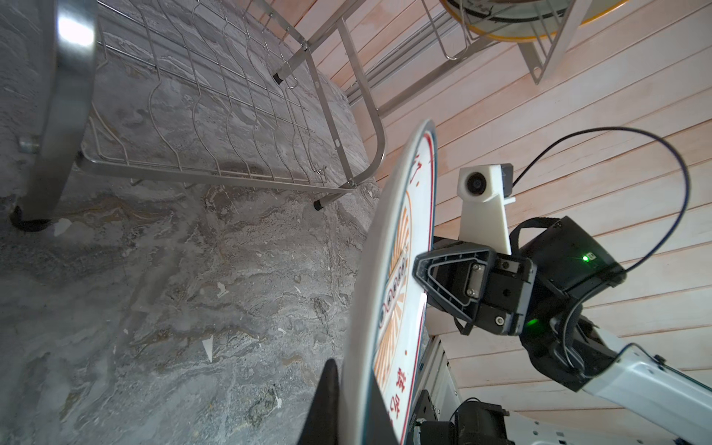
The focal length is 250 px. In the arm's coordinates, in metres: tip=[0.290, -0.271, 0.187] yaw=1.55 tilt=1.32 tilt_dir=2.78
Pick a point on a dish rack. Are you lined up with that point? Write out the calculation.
Dish rack: pixel (186, 115)
Where the gripper would land if lowered vertically: (156, 403)
Gap right in the picture ≈ -0.081 m, ignoring height (the point only appears right of the landing spot because of the viewpoint)
Gap up in the picture ≈ 0.238 m
Picture right, in the arm's axes = (cos(yaw), sin(yaw)) = (cos(1.55), sin(1.55)) = (0.021, 1.000)
Picture up, in the arm's axes = (-sin(yaw), cos(yaw)) = (-1.000, 0.021)
Move = gap right × picture right + gap up × picture up = -0.081 × (0.021, 1.000) + 0.238 × (-1.000, 0.021) = (-0.240, -0.076) m
Target = tip + move = (0.290, -0.271) + (-0.240, -0.076) = (0.050, -0.347) m
Distance to move = √((-0.240)² + (-0.076)²) = 0.252 m
Lined up (within 0.02 m)? 0.252 ≥ 0.02, so no
